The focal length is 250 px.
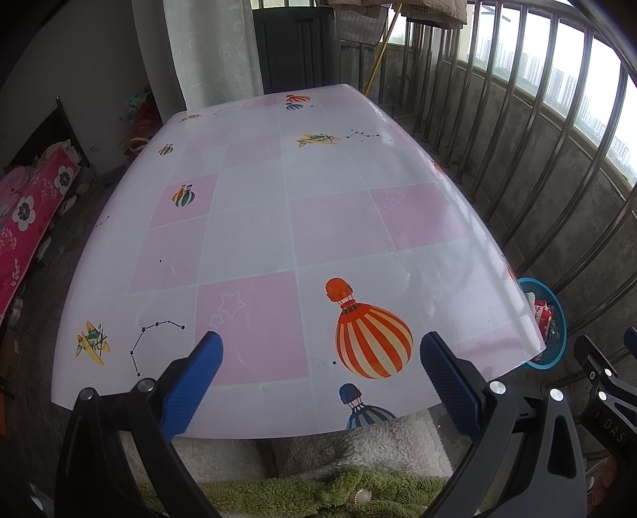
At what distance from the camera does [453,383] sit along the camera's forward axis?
2.81 inches

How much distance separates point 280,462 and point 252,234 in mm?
242

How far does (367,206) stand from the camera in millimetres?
255

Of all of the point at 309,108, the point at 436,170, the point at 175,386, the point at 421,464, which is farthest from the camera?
the point at 309,108

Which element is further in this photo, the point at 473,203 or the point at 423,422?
the point at 473,203

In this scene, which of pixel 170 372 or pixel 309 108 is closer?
pixel 170 372

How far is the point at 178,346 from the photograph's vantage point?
178 millimetres

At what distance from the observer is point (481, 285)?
0.19 m

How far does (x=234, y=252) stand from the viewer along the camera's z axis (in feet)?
0.76

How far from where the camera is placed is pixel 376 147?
0.33 metres

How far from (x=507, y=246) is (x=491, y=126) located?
511mm

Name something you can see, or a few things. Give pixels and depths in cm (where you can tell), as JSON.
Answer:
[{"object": "bench", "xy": [255, 222], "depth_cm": 25.3}, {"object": "blue basket", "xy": [557, 351]}]

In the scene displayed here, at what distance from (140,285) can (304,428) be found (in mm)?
215

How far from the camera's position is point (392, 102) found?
1.36 meters

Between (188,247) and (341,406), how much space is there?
21.5 centimetres

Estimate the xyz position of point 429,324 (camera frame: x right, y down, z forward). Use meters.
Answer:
(0.088, 0.043, 0.176)

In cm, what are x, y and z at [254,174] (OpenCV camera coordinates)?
(-8.6, -12.9, 30.7)

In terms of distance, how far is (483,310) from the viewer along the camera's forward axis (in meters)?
0.17
